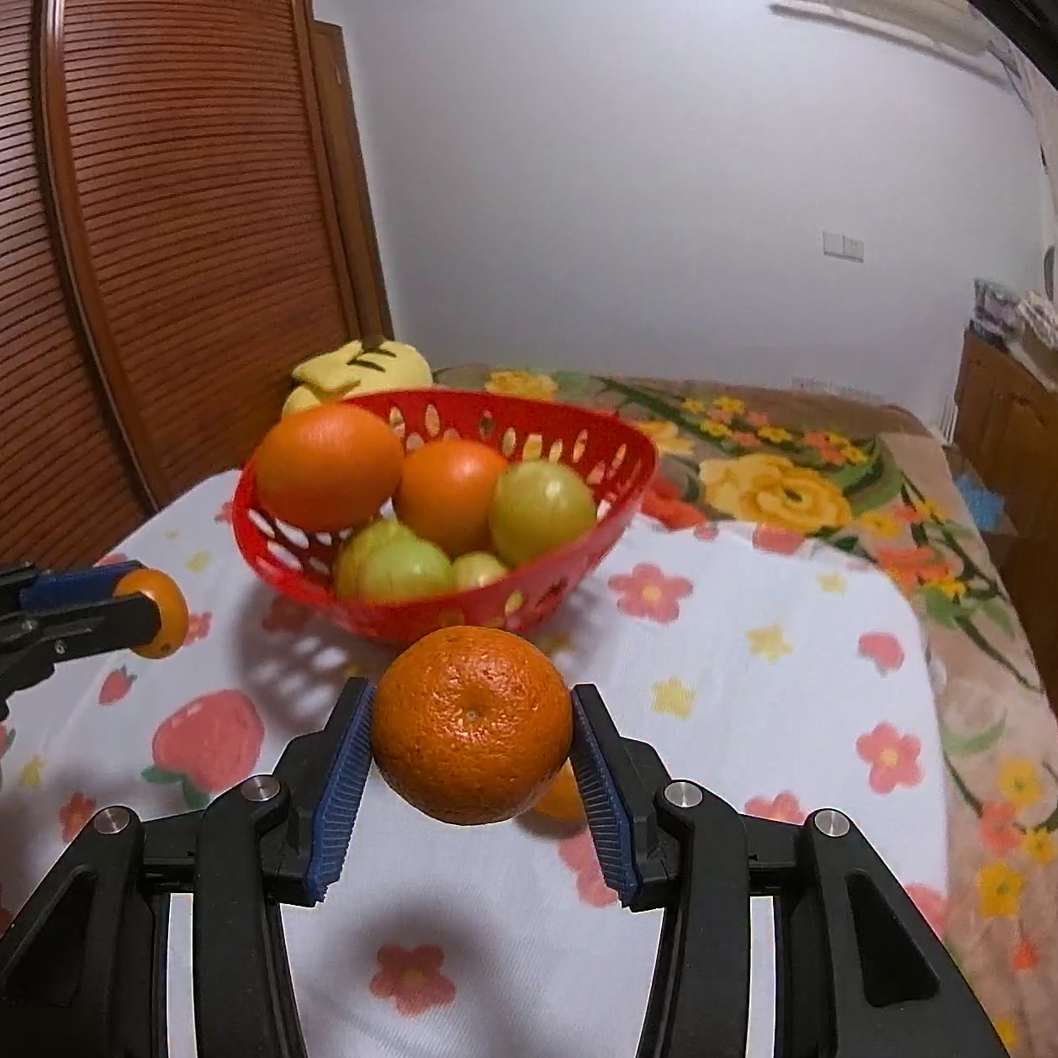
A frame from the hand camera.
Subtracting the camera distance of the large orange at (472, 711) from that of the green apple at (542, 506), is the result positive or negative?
Positive

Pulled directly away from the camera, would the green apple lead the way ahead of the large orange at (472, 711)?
Yes

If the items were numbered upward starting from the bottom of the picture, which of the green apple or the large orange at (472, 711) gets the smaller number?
The large orange

